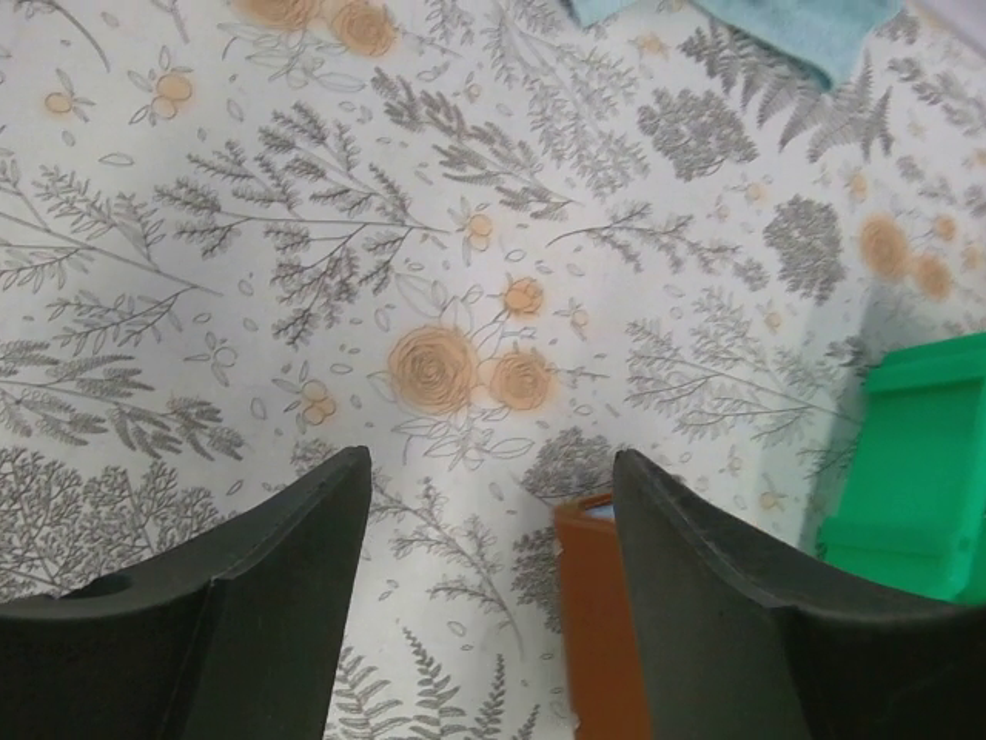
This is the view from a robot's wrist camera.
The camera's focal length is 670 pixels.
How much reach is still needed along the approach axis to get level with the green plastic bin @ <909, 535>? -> 54mm
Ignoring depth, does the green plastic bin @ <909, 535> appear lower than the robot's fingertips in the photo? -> yes
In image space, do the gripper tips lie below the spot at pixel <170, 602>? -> no
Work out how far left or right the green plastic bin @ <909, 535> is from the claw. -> right: 186mm
